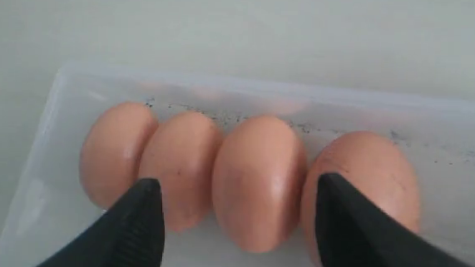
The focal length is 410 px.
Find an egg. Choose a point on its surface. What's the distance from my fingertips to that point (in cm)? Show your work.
Where the fingertips would meet: at (238, 206), depth ≈ 12.0 cm
Egg: at (259, 170), depth ≈ 16.5 cm
Forward = object depth - fingertip depth = 16.5 - 12.0 = 4.5 cm
Right of the fingertips ≈ 0.9 cm
Down from the fingertips ≈ -0.2 cm
Straight-line distance = √(forward² + right² + down²) = √(4.5² + 0.9² + (-0.2)²) = 4.6 cm
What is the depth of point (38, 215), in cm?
28.3
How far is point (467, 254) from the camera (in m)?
0.165
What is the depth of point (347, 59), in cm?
21.2
